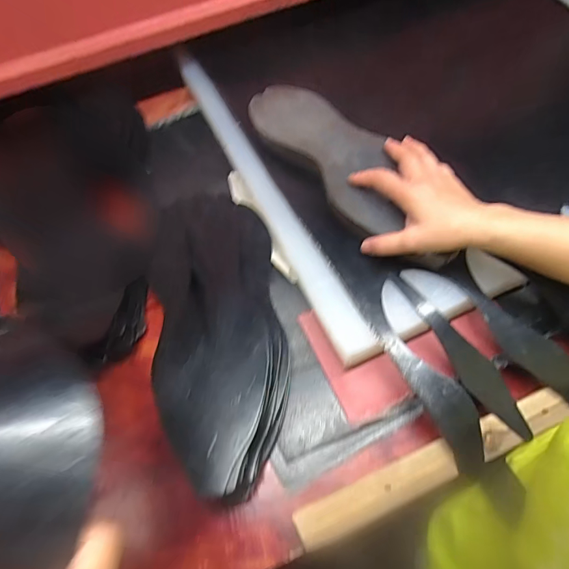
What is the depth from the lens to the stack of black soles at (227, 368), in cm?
42.8
